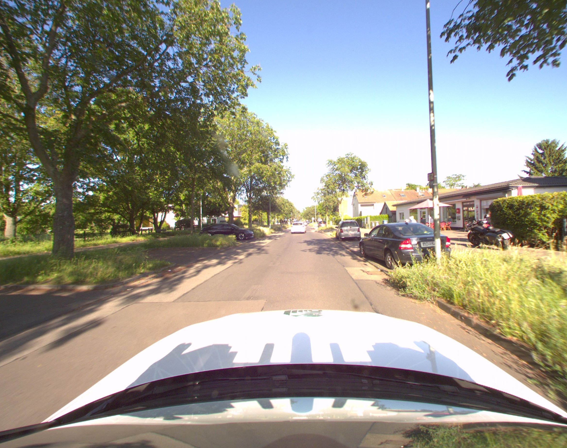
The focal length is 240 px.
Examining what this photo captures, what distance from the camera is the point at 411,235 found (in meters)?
6.74

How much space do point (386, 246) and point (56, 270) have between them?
980cm

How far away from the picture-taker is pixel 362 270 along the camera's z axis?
24.7ft

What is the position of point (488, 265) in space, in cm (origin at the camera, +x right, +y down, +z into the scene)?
(389, 78, 422)

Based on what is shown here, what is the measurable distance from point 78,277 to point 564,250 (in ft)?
37.1

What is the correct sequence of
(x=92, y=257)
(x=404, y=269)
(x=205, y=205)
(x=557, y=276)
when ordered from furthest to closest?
(x=205, y=205), (x=92, y=257), (x=404, y=269), (x=557, y=276)

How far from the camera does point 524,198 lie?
906 centimetres

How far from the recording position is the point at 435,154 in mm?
5821

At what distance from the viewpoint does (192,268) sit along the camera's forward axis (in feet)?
29.0

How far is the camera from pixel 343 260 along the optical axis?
915 cm

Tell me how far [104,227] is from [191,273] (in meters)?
17.6

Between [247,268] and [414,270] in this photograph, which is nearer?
[414,270]

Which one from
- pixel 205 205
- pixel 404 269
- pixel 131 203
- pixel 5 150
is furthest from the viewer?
pixel 205 205

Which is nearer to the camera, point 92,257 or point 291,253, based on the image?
point 92,257

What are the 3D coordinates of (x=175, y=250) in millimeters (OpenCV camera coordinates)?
(-6280, 1546, 14434)

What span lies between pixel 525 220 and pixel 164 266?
46.7 feet

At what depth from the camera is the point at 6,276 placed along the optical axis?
7.07 m

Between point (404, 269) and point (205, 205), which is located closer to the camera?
point (404, 269)

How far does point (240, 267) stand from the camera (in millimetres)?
8396

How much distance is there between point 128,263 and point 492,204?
1563cm

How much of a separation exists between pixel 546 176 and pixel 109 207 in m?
65.2

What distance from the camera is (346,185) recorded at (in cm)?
2500

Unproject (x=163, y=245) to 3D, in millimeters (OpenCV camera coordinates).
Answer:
(-7480, 1304, 15442)
